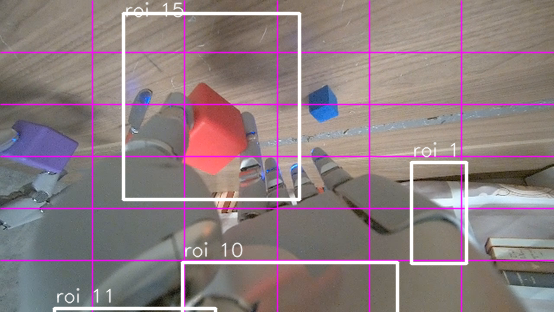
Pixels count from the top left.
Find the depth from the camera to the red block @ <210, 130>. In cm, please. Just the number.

12.6

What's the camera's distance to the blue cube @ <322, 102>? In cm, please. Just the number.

21.5

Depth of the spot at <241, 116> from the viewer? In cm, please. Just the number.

16.4

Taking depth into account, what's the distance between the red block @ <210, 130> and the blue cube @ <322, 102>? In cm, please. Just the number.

13.6

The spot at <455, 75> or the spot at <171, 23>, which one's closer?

spot at <171, 23>

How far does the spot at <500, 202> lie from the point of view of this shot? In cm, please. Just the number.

36.9

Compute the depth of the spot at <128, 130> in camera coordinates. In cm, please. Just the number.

33.3

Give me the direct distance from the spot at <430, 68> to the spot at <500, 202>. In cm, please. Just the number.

36.5

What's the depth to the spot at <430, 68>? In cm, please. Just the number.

19.2

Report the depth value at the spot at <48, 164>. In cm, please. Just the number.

22.6

